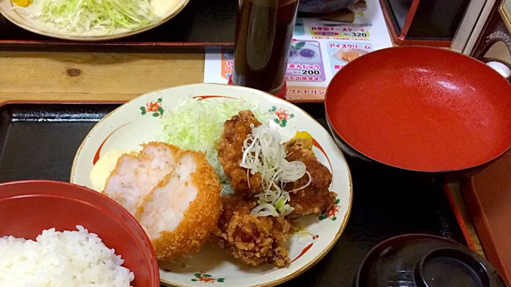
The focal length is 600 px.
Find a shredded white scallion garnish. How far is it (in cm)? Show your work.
Pixel: (271, 170)
Endpoints: (259, 126), (283, 215)
Span in the image = sqrt((283 - 259)**2 + (215 - 126)**2) = 92 px
True span ~ 7.3 cm
Distance from the camera = focal length * true span / span in the image = 600 * 7.3 / 92 = 47.6 cm
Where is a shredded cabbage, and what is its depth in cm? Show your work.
Pixel: (203, 128)
Endpoints: (161, 132), (267, 120)
Span in the image = sqrt((267 - 161)**2 + (132 - 120)**2) = 107 px
True span ~ 9.4 cm
Distance from the camera = focal length * true span / span in the image = 600 * 9.4 / 107 = 52.7 cm
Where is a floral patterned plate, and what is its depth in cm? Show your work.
Pixel: (214, 258)
Endpoints: (105, 118), (328, 248)
Span in the image = sqrt((328 - 105)**2 + (248 - 118)**2) = 258 px
True span ~ 21.2 cm
Distance from the camera = focal length * true span / span in the image = 600 * 21.2 / 258 = 49.3 cm
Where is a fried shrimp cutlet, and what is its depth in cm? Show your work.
Pixel: (182, 207)
Endpoints: (161, 259), (204, 156)
Span in the image = sqrt((204 - 161)**2 + (259 - 156)**2) = 112 px
True span ~ 8.3 cm
Distance from the camera = focal length * true span / span in the image = 600 * 8.3 / 112 = 44.5 cm
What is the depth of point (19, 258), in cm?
40.7
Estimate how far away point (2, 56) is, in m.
0.644
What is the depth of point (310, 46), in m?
0.667
